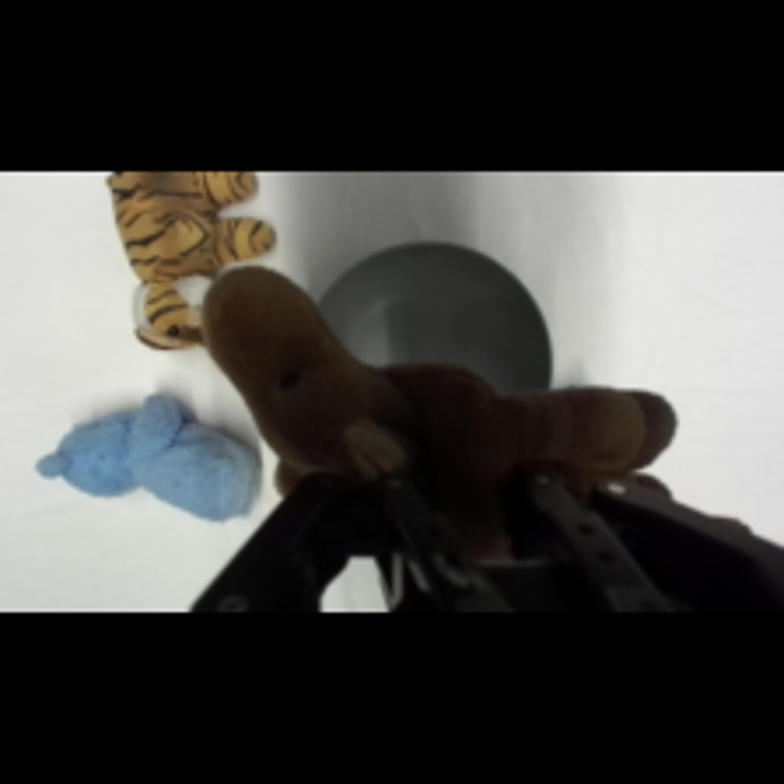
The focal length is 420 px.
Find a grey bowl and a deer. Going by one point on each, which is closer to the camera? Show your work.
Grey bowl: at (460, 316), depth: about 33.0 cm
Deer: at (404, 421), depth: about 13.8 cm
Comparison: 13.8 < 33.0
Answer: deer
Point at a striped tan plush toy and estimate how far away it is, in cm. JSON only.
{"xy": [183, 236], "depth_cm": 26.6}
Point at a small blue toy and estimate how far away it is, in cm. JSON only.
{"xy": [166, 463], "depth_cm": 29.4}
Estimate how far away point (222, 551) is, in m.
0.378
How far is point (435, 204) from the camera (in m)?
0.321
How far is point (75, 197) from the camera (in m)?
0.306
